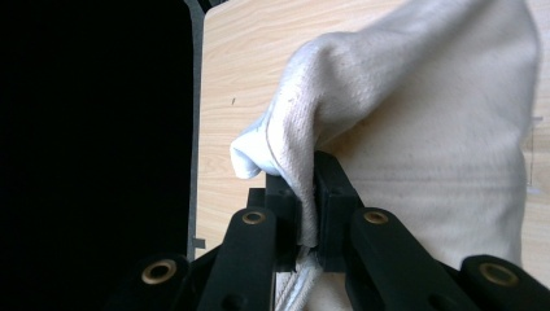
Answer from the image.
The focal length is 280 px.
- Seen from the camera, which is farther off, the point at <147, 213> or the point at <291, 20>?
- The point at <147, 213>
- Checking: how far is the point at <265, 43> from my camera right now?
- 52.5 centimetres
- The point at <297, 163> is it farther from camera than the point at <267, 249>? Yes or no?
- Yes
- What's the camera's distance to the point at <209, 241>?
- 60.9 centimetres
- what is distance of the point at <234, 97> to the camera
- 57.1 centimetres
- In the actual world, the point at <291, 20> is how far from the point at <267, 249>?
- 50.2 centimetres
